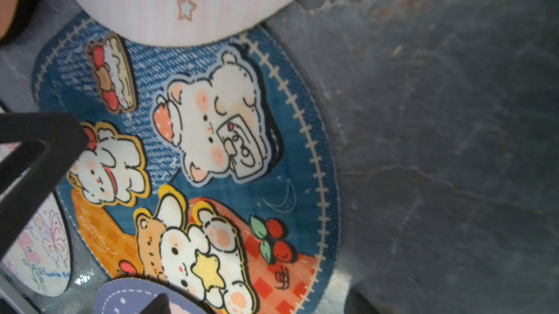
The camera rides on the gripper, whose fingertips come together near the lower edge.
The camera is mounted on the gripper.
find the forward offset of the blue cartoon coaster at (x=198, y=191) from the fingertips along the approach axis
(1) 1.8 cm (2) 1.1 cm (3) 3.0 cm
3

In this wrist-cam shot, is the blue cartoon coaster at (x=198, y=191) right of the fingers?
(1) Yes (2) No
2

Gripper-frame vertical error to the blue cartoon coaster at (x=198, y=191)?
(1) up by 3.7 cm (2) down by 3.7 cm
1

